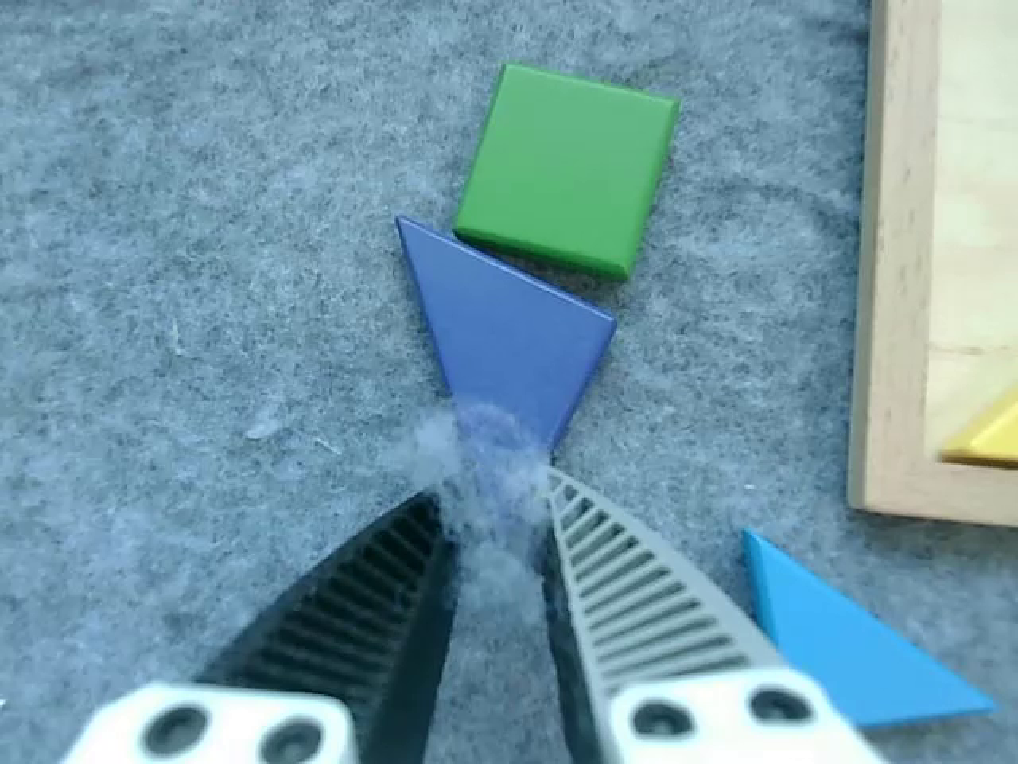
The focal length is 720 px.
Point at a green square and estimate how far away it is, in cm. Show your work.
Pixel: (575, 150)
Edges: (542, 258), (590, 81)
Apparent span = √((590 − 542)² + (258 − 81)²) = 183 px
Physical span ≈ 3.4 cm
Distance = focal length × physical span / apparent span = 720 × 3.4 / 183 = 13.4 cm
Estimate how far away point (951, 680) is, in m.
0.115
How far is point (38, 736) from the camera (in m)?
0.137
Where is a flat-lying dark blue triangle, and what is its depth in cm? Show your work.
Pixel: (520, 346)
Edges: (449, 387), (510, 265)
Apparent span = √((510 − 449)² + (387 − 265)²) = 136 px
Physical span ≈ 2.5 cm
Distance = focal length × physical span / apparent span = 720 × 2.5 / 136 = 13.2 cm
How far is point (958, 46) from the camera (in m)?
0.134
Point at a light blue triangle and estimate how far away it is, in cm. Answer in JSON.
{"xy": [878, 677], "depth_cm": 11.6}
